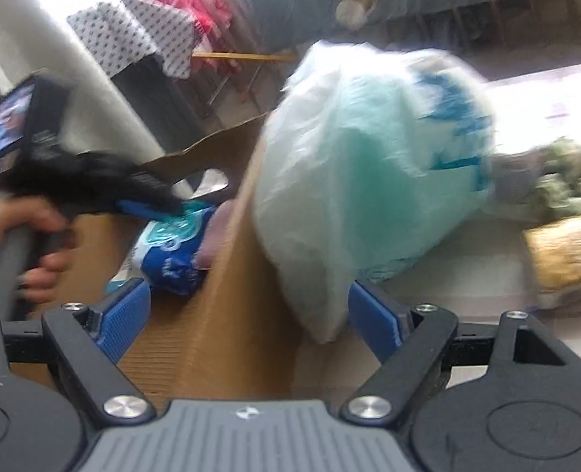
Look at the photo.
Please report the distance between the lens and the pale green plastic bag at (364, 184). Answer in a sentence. The pale green plastic bag at (364, 184) lies at roughly 24.4 centimeters from the camera.
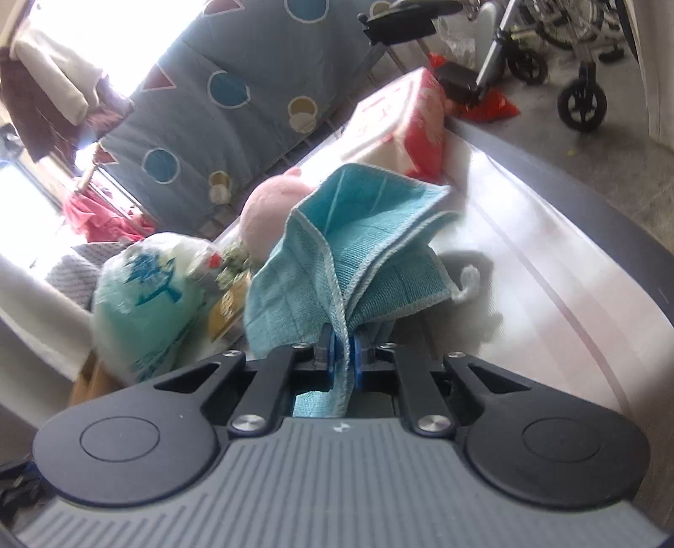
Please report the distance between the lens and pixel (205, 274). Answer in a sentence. Pixel (205, 274) lies at roughly 35.8 centimeters from the camera.
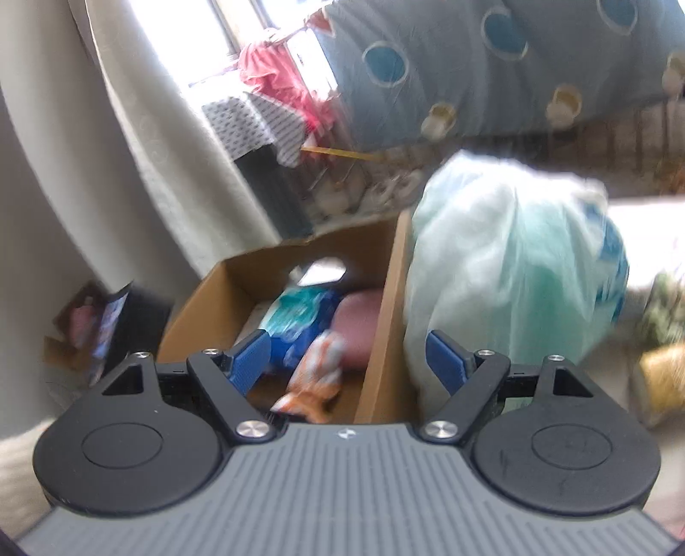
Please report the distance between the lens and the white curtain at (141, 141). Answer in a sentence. The white curtain at (141, 141) lies at roughly 61.2 centimeters from the camera.
